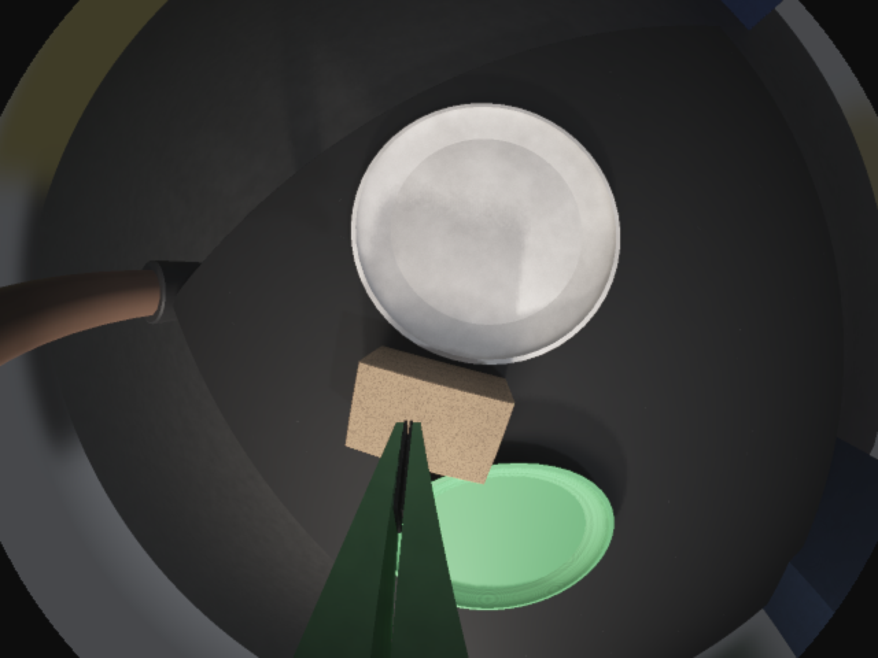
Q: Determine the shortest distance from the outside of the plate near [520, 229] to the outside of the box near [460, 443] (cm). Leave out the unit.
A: 1.0
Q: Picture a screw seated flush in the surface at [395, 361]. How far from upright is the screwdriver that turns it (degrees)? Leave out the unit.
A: 90
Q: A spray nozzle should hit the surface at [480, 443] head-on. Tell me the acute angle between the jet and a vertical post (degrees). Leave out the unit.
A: 0
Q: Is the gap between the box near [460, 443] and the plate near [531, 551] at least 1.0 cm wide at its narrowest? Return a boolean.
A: false
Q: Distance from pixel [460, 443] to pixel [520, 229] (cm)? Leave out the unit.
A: 18.4
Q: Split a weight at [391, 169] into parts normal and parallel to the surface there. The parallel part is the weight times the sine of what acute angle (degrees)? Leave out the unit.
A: 25
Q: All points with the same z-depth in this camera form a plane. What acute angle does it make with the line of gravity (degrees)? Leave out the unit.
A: 81
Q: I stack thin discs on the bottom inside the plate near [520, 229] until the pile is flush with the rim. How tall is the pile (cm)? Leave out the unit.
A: 1.5
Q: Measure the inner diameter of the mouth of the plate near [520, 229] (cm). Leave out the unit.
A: 22.7
